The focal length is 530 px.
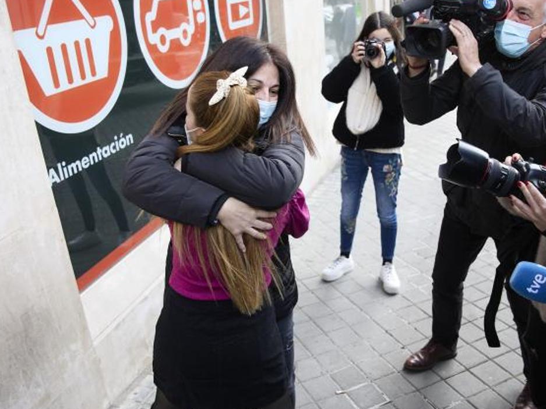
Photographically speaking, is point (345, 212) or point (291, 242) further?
point (291, 242)

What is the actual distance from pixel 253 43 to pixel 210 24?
2.57 metres

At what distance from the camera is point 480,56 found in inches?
94.1

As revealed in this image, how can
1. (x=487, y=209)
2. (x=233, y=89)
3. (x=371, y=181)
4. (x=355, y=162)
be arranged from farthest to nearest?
(x=371, y=181), (x=355, y=162), (x=487, y=209), (x=233, y=89)

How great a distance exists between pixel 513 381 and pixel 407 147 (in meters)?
4.80

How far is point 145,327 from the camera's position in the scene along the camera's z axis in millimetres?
3193

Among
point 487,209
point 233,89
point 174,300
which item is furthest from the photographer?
point 487,209

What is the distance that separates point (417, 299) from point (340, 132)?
129cm

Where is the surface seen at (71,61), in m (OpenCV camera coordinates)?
(-1.02, -0.72, 2.70)

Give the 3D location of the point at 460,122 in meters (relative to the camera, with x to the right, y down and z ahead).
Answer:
(0.88, -0.39, 2.47)

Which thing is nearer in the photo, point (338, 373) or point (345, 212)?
point (338, 373)

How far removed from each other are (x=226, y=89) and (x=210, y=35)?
9.52ft

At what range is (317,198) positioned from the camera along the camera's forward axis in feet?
18.8

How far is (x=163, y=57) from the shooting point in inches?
139

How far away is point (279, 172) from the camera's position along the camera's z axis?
1.55m

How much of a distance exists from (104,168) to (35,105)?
601 millimetres

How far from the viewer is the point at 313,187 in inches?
235

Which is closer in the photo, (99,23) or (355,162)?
(99,23)

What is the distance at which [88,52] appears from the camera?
9.27 feet

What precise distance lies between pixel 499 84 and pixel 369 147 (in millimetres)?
1593

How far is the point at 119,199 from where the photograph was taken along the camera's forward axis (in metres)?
3.15

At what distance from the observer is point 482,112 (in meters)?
2.27

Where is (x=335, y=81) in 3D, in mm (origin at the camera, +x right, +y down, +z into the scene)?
(442, -868, 3701)
